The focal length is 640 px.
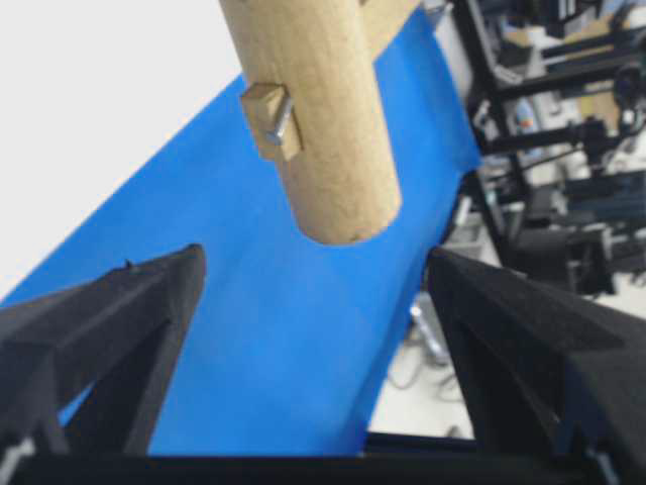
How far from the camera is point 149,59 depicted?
394 mm

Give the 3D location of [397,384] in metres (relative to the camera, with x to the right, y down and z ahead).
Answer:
(0.301, 0.515, 2.306)

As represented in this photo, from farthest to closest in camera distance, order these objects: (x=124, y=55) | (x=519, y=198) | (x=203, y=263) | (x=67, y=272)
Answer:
(x=519, y=198) > (x=124, y=55) > (x=67, y=272) > (x=203, y=263)

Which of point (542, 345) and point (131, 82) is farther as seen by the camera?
point (131, 82)

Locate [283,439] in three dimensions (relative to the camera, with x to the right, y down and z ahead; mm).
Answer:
(-22, 144, 466)

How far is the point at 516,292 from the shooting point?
122 millimetres

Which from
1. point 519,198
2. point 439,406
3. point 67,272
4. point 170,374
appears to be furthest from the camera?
point 439,406

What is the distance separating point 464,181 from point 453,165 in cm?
3.6

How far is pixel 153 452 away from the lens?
368mm

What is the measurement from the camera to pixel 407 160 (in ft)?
2.279

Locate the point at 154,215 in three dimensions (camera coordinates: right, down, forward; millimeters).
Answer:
(-95, -15, 387)

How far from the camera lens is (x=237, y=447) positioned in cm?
42.6

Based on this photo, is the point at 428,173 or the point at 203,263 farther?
the point at 428,173

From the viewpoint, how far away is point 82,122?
34.8 cm

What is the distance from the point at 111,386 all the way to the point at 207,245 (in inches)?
11.48

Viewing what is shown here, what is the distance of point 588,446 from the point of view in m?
0.089

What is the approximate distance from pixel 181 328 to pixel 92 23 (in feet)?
0.887

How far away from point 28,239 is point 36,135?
53 millimetres

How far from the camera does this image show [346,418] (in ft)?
1.772

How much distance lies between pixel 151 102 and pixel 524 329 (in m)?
0.330

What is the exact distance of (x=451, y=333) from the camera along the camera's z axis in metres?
0.153

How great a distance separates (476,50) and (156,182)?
62.5 centimetres

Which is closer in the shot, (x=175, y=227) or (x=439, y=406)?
(x=175, y=227)
